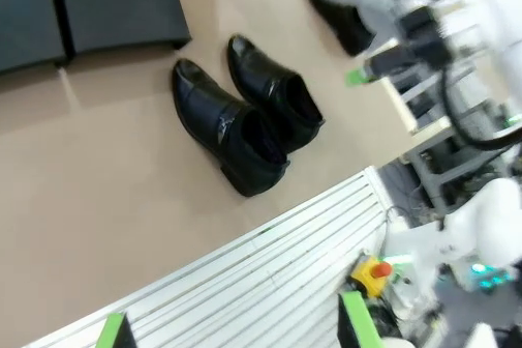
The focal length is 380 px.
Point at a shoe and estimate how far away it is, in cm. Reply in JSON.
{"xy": [229, 126], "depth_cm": 56.4}
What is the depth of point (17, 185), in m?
0.453
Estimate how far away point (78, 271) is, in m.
0.463
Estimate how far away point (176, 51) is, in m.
0.663
